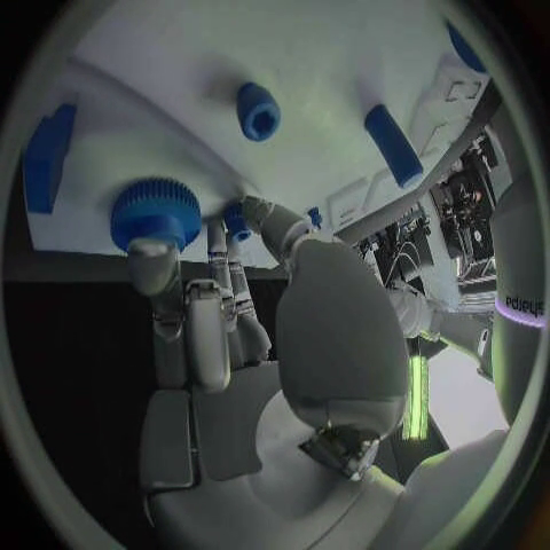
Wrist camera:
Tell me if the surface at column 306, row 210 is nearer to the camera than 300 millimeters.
Yes.

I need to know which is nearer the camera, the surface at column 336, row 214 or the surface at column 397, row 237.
The surface at column 336, row 214 is closest.

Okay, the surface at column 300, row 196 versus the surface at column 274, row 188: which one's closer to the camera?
Going with the surface at column 274, row 188.

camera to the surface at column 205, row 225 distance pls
Close to 122 millimeters.

